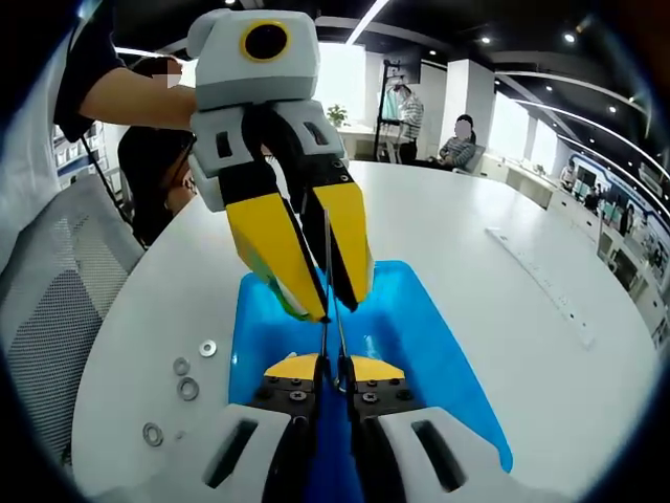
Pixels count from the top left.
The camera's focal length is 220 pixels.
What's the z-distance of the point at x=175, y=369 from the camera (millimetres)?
121 millimetres
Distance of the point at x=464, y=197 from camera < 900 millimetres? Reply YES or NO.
YES
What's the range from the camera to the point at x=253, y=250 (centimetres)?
7.0 centimetres
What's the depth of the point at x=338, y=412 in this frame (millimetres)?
116 millimetres
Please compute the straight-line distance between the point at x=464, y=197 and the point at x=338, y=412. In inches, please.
21.9 inches
